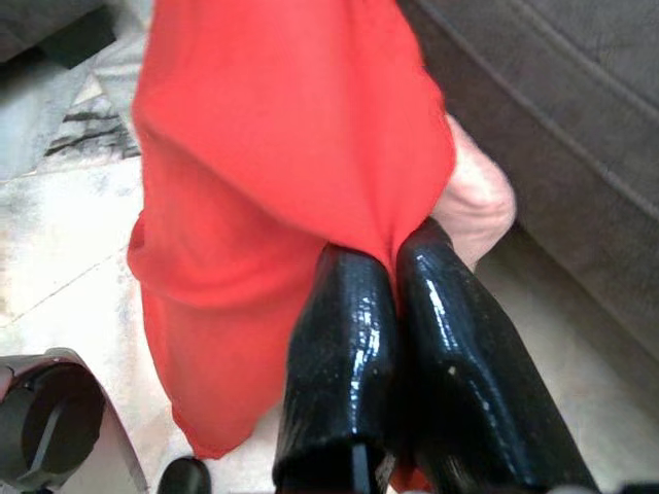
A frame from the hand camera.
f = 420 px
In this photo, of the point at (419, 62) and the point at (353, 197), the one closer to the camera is the point at (353, 197).
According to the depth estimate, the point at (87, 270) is 26 in from the camera.
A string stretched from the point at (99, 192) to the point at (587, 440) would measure 32 in.
